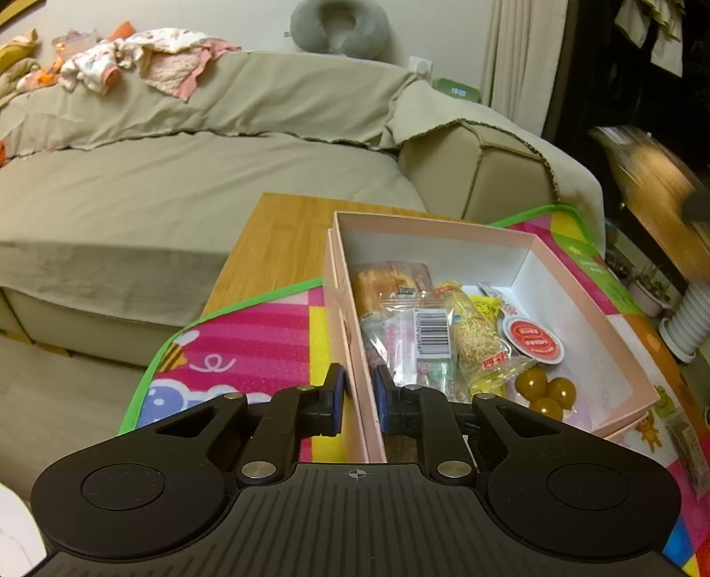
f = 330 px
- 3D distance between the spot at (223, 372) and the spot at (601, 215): 60 centimetres.
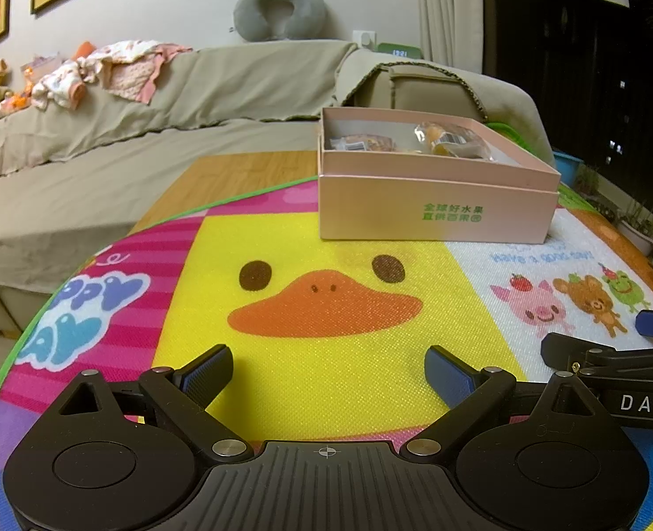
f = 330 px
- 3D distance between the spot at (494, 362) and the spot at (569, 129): 295 centimetres.
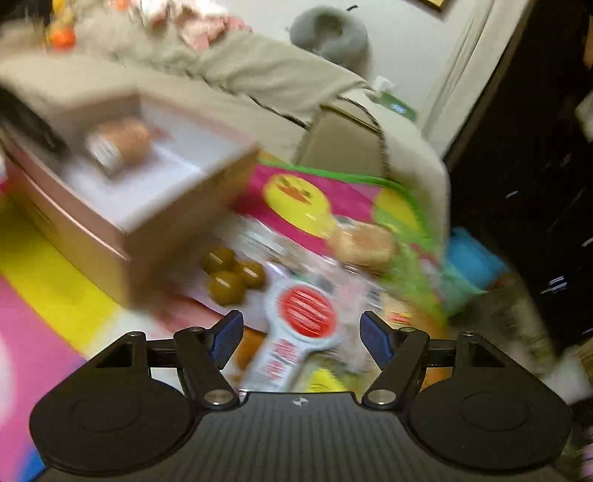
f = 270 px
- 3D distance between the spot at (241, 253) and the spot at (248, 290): 4 centimetres.
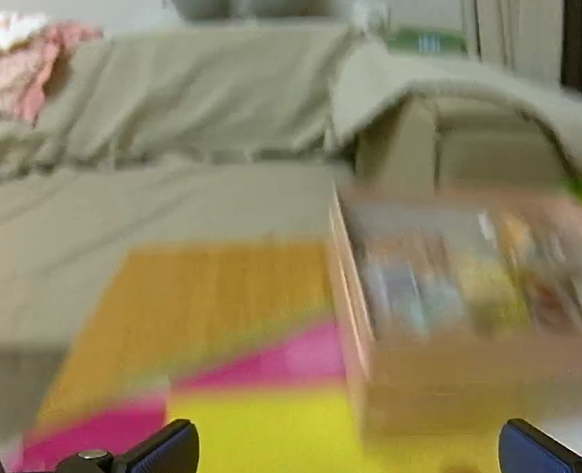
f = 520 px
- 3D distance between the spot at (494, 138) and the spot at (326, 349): 27 centimetres.
